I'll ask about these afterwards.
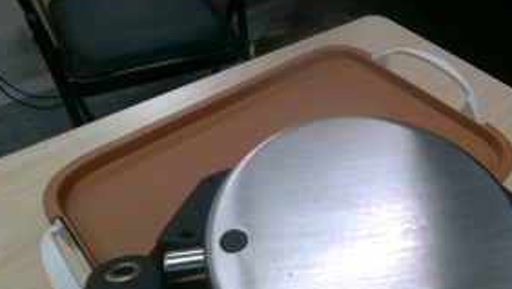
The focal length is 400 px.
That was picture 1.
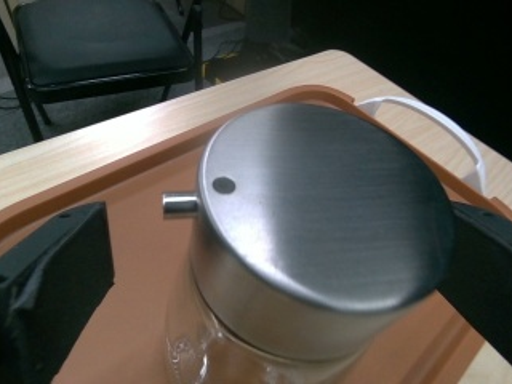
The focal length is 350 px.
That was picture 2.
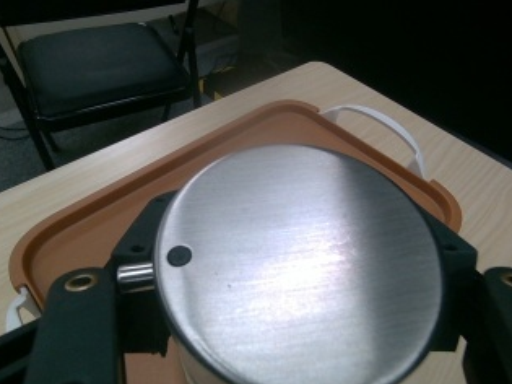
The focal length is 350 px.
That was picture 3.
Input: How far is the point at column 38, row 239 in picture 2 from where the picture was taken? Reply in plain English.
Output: It's 7.0 cm away.
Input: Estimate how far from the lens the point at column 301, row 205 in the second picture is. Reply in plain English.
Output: Depth: 6.2 cm.
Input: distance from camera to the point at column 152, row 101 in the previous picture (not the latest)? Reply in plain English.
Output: Depth: 131.9 cm.
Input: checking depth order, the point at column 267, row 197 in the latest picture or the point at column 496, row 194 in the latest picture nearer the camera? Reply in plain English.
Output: Going with the point at column 267, row 197 in the latest picture.
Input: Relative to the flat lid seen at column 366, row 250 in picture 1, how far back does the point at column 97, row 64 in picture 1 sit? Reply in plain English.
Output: About 83.2 cm further away.
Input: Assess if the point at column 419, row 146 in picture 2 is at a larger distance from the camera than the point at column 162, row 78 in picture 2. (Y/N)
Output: N
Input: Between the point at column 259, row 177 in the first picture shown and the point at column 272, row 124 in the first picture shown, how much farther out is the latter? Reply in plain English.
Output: by 19.7 cm
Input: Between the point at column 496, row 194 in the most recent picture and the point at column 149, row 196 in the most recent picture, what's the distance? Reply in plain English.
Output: Around 37.9 cm.
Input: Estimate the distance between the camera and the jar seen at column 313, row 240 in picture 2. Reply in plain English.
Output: Roughly 5.8 cm.
